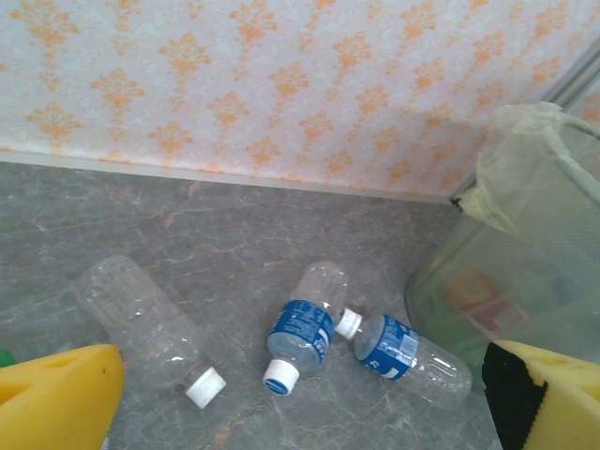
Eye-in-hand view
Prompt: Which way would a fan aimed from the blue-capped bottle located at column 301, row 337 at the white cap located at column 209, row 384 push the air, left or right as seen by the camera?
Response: left

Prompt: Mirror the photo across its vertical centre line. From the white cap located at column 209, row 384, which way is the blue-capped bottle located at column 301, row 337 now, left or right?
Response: left

